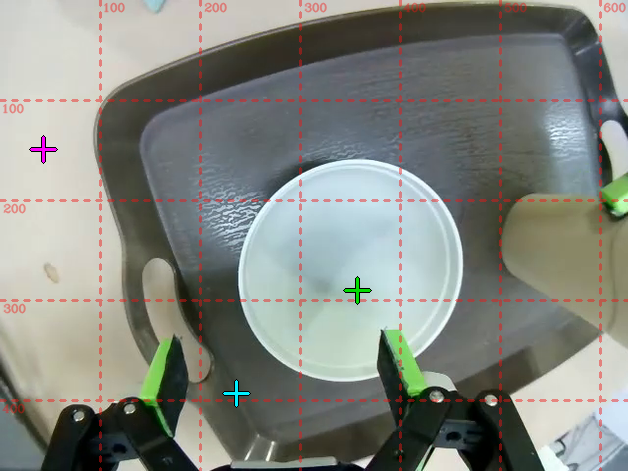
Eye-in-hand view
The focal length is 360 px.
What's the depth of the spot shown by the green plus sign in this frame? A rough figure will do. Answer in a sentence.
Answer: The estimated depth of the spot shown by the green plus sign from the camera is 8 inches.
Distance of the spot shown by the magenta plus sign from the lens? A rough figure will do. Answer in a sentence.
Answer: The distance from the camera to the spot shown by the magenta plus sign comes out to 8 inches.
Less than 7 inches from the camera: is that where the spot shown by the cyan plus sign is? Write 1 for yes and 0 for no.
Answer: 0
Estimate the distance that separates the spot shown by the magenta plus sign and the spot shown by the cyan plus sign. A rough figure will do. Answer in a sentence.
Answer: Measured point to point, the spot shown by the magenta plus sign and the spot shown by the cyan plus sign are 9 inches apart.
